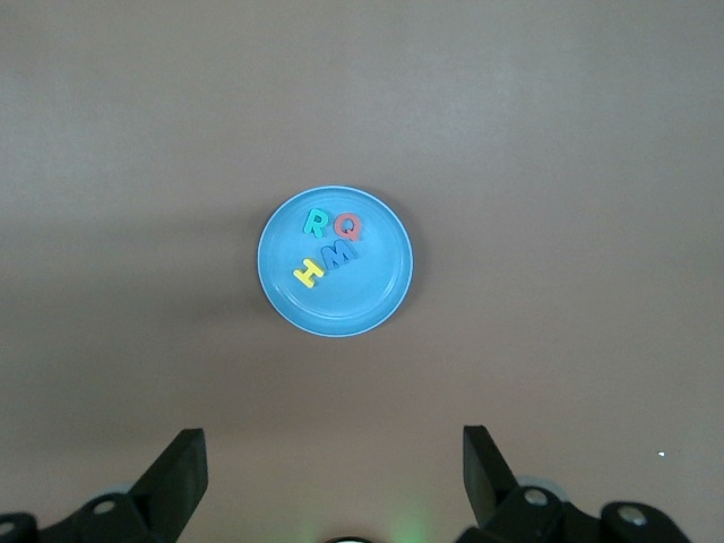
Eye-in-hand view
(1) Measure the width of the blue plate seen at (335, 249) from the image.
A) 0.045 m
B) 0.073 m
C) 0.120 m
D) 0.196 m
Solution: D
